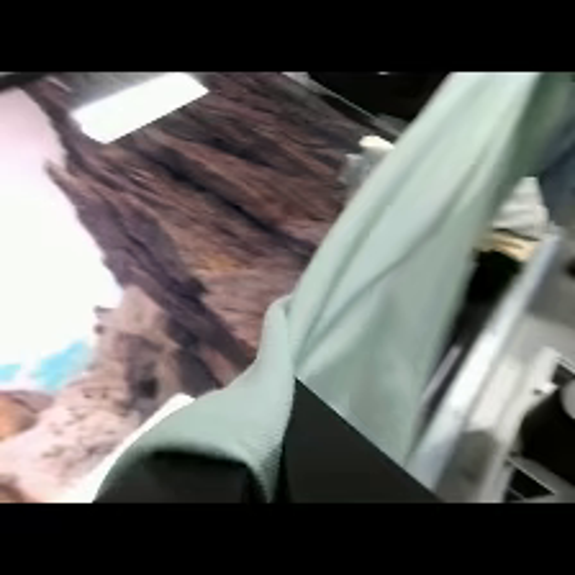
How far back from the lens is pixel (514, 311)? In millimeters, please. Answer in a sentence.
From the lens, pixel (514, 311) is about 1054mm away.

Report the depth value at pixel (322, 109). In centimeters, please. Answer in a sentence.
Seen from the camera, pixel (322, 109) lies at a depth of 127.2cm.

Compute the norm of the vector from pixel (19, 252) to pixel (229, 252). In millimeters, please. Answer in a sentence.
Going straight from pixel (19, 252) to pixel (229, 252) covers 291mm.

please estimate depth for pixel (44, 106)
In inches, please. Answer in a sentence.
Along the camera's viewing axis, pixel (44, 106) is 40.5in out.

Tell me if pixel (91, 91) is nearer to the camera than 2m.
yes

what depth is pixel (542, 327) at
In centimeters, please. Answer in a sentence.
Relative to the camera, pixel (542, 327) sits at a depth of 105.4cm.

